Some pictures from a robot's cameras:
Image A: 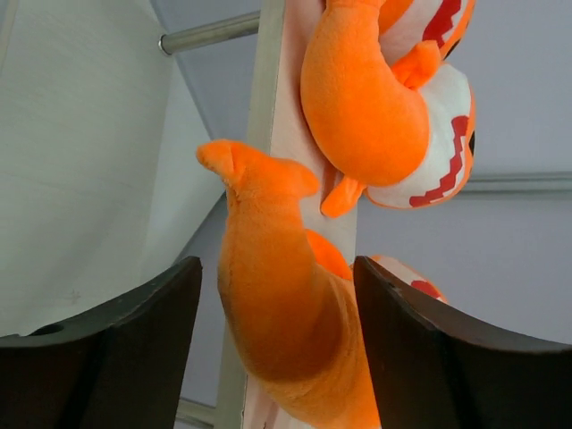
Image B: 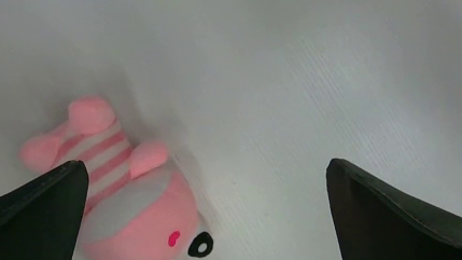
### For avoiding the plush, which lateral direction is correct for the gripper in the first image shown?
Left

